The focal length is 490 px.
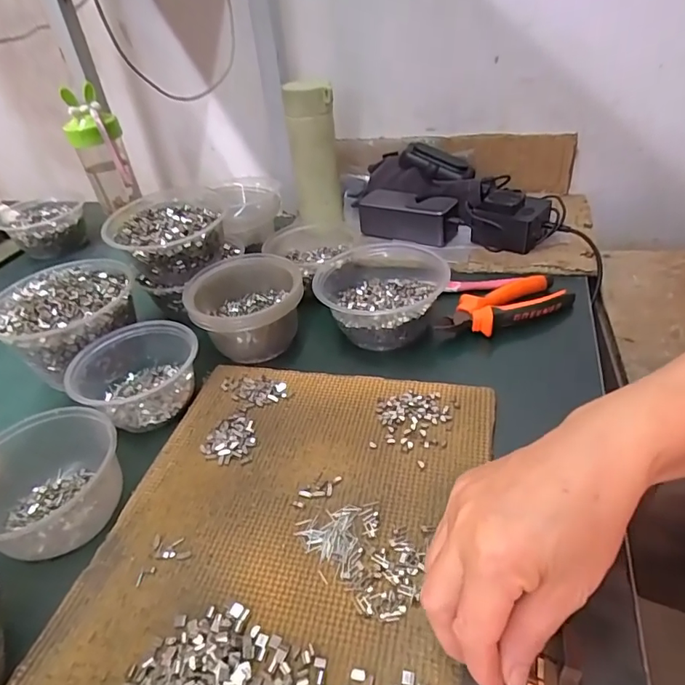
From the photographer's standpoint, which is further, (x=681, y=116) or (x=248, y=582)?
(x=681, y=116)

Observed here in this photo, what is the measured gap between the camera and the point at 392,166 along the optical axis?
0.735 m

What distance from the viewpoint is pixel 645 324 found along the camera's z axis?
51.2 centimetres

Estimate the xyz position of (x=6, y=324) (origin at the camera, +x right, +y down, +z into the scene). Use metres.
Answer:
(-0.324, -0.017, 0.475)

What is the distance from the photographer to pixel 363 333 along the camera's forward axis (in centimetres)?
48.1

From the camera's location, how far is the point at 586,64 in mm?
605

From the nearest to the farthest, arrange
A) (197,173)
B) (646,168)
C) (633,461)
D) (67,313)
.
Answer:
(633,461)
(67,313)
(646,168)
(197,173)

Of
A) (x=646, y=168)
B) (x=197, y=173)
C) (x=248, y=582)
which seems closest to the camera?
(x=248, y=582)

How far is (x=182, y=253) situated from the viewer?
1.683ft

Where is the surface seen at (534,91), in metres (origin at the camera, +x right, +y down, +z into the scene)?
(0.262, -0.343, 0.672)

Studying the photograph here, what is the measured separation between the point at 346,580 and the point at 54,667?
0.180 m

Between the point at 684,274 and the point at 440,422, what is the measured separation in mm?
380

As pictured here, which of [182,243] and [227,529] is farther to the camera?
[182,243]

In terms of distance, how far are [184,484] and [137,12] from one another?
75.8 cm

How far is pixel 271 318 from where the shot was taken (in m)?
0.462

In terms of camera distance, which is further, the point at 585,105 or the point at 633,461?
the point at 585,105

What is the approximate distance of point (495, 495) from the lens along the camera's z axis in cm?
23.9

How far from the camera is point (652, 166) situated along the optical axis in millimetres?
731

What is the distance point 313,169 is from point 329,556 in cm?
51.8

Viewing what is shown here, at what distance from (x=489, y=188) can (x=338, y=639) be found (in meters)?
0.592

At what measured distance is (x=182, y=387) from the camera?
1.517 feet

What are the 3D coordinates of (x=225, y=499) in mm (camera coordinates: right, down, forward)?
(-88, 118, 369)

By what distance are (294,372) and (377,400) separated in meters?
0.094
